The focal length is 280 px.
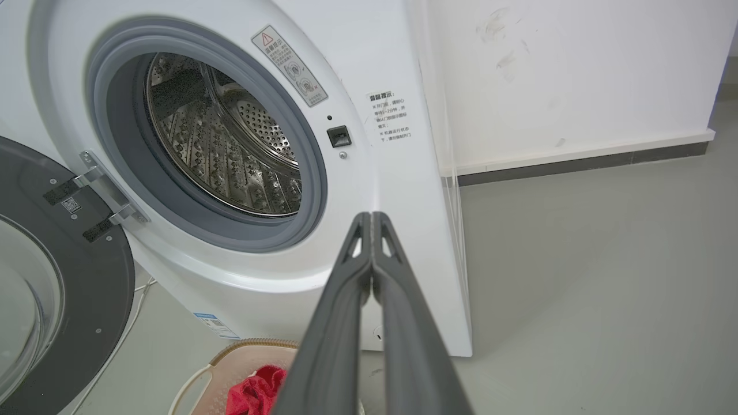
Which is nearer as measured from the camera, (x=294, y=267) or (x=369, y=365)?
(x=294, y=267)

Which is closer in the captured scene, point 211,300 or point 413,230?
point 413,230

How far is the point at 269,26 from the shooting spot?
25.9 cm

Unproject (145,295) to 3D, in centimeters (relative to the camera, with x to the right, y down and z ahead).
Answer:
(-85.2, 35.5, 106.1)

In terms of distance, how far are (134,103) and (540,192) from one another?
980mm

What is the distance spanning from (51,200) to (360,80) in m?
0.485

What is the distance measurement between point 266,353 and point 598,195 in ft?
3.010

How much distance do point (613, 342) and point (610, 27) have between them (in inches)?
27.39

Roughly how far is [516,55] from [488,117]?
0.176 metres

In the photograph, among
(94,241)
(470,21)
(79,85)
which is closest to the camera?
(79,85)

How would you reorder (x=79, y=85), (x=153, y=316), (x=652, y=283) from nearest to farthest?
(x=79, y=85), (x=652, y=283), (x=153, y=316)

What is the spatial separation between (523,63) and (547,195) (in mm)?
375

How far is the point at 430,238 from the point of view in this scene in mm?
353

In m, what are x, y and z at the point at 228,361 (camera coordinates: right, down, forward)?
(-0.272, 0.307, 0.543)

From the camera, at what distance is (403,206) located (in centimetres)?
33.1

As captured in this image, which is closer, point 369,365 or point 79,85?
point 79,85

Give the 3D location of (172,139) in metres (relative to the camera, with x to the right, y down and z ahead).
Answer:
(-0.432, -0.144, 0.619)

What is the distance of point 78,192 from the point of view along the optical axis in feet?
1.348

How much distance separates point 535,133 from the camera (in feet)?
2.714

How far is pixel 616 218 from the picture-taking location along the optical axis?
68.5 centimetres

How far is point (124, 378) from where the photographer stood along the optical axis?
0.771 m

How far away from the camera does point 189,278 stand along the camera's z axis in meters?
0.553

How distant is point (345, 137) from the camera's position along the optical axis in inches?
12.37
